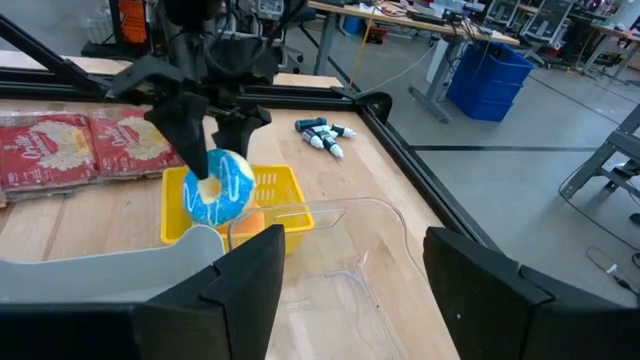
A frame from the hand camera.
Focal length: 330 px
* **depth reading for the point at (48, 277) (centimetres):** 26.3
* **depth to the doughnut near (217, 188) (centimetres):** 32.8
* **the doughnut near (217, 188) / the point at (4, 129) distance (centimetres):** 32.9
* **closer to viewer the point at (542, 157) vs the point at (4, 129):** point at (4, 129)
